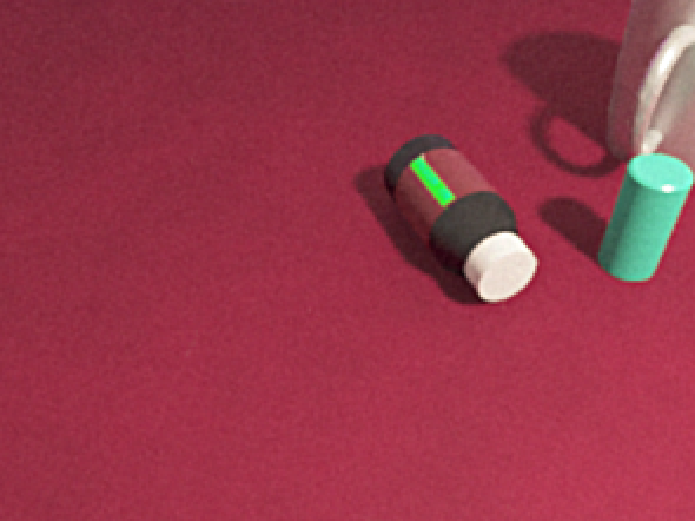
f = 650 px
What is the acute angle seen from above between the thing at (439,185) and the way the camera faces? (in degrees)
About 20 degrees
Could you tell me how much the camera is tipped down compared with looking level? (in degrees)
About 43 degrees
